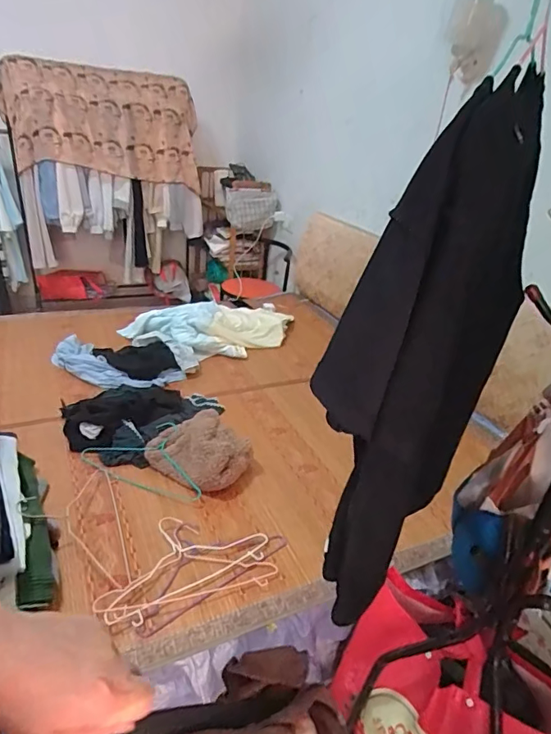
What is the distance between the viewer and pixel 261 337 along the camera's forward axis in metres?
2.033

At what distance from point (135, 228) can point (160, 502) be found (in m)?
1.878

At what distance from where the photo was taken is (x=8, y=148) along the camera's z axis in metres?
2.286

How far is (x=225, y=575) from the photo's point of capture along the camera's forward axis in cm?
103.6

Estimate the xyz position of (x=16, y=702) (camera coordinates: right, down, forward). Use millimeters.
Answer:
(-159, 206, 287)

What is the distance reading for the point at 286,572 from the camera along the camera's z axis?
105.7 cm

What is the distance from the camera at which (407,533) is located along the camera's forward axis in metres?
1.238

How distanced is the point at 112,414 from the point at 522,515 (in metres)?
1.096

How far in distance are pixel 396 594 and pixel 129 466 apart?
0.772m

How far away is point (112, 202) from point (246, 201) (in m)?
0.712

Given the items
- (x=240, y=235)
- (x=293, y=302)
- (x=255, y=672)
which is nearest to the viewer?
(x=255, y=672)

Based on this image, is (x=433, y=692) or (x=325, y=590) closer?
(x=433, y=692)

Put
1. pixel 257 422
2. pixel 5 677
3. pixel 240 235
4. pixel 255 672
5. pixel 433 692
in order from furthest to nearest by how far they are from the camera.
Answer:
pixel 240 235 > pixel 257 422 > pixel 433 692 > pixel 255 672 > pixel 5 677

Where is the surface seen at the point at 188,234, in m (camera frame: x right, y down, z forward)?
(-0.513, -0.774, 2.776)

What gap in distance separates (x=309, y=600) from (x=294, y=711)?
2.160 ft

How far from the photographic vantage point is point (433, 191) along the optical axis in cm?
44.6

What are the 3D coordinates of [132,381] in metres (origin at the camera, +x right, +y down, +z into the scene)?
(-0.502, 0.051, 1.653)

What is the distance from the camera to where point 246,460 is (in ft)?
4.320

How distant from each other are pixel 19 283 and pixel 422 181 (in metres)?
2.612

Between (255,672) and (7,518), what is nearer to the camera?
(255,672)

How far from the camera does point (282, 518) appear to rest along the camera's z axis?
47.03 inches

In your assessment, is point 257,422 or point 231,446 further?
point 257,422

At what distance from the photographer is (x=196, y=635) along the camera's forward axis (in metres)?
0.920
